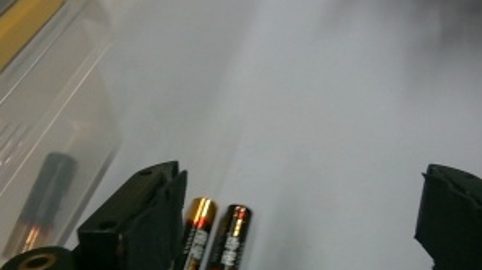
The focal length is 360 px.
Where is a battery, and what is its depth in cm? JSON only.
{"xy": [232, 235], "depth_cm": 17.2}
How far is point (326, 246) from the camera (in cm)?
18.8
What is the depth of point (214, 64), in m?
0.25
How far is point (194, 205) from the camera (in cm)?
18.1
